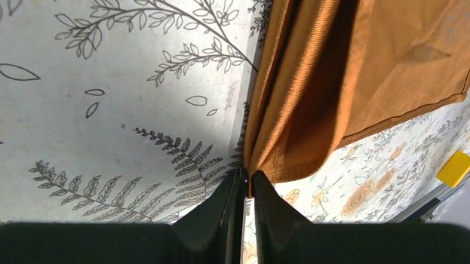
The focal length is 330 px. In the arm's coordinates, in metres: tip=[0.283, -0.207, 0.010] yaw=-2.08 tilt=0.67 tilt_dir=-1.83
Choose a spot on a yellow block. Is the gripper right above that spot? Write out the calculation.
Yellow block: pixel (459, 166)
Spot straight below the gripper: (245, 173)
Gap right in the picture ~ 0.371 m
Gap up in the picture ~ -0.229 m (measured parallel to the ground, though from here the point appears above the landing spot)
Picture right, in the arm's axes = (cos(yaw), sin(yaw)) = (cos(-2.08), sin(-2.08)) = (-0.487, -0.873)
Picture up, in the arm's axes = (-sin(yaw), cos(yaw)) = (0.873, -0.487)
Move = gap right * picture right + gap up * picture up = 0.371 * (-0.487, -0.873) + (-0.229) * (0.873, -0.487) = (-0.381, -0.212) m
New position = tip + move = (0.283, -0.207) + (-0.381, -0.212) = (-0.098, -0.419) m
Length of the move = sqrt((-0.381)**2 + (-0.212)**2) = 0.436 m
Lined up (within 0.02 m)? 0.436 >= 0.02, so no
